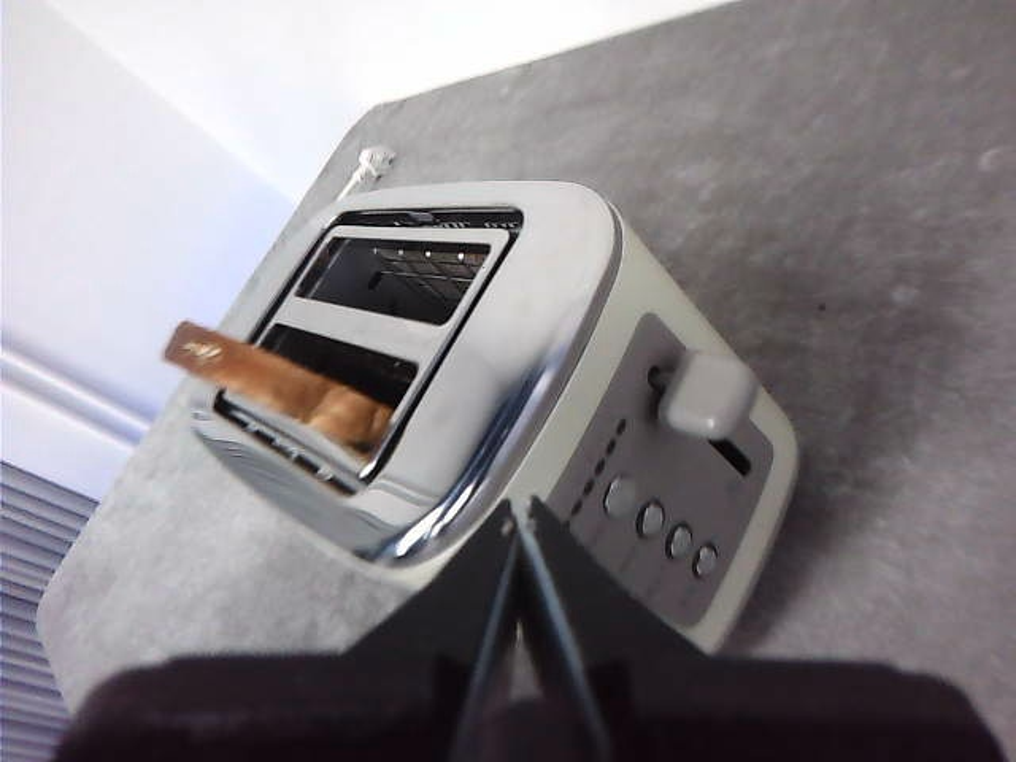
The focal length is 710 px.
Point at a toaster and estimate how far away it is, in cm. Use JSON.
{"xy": [542, 361], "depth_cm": 21.4}
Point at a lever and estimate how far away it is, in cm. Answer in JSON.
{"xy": [710, 389], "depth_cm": 22.6}
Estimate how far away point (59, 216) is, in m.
1.117
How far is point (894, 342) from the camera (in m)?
0.340
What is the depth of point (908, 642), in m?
0.274
